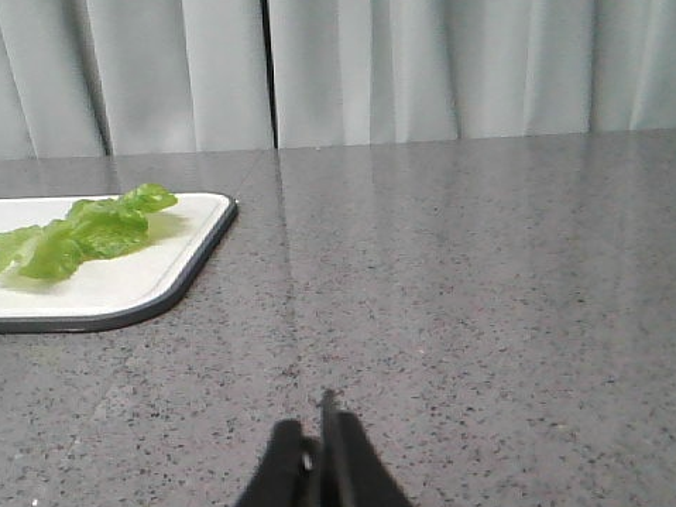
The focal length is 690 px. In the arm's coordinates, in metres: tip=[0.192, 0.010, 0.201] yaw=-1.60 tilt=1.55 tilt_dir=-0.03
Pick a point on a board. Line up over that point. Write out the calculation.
Board: pixel (71, 290)
Spot straight below the gripper: below the picture
Gap right in the picture ≈ -0.156 m
Gap up in the picture ≈ 0.297 m
Picture right, in the arm's axes = (cos(yaw), sin(yaw)) = (cos(-1.60), sin(-1.60)) = (-0.029, -1.000)
Picture up, in the arm's axes = (-sin(yaw), cos(yaw)) = (1.000, -0.029)
Move = gap right × picture right + gap up × picture up = -0.156 × (-0.029, -1.000) + 0.297 × (1.000, -0.029) = (0.302, 0.147) m
Goal = tip + move = (0.192, 0.010) + (0.302, 0.147) = (0.494, 0.157) m
Distance to move = √(0.302² + 0.147²) = 0.336 m
Lined up before moving (within 0.02 m)? 0.336 ≥ 0.02, so no
